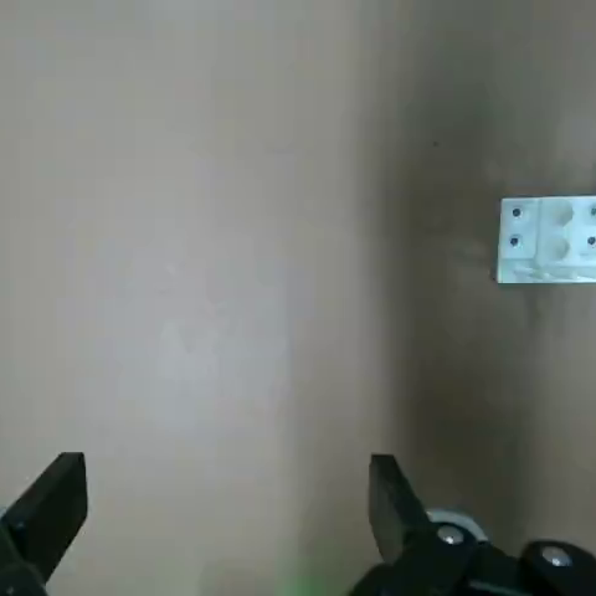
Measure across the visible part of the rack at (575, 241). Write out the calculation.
Real span ≈ 9.7 cm
Opposite edges: (573, 196), (574, 281)
Apparent span = sqrt((574 - 573)^2 + (281 - 196)^2) = 85 px
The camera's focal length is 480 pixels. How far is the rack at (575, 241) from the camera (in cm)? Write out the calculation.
Depth = focal length * real span / apparent span = 480 * 9.7 / 85 = 54.8 cm
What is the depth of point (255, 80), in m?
0.553
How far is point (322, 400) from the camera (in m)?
0.624
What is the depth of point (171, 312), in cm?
61.4
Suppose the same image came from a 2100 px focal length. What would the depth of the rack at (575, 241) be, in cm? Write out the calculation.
Depth = focal length * real span / apparent span = 2100 * 9.7 / 85 = 239.6 cm
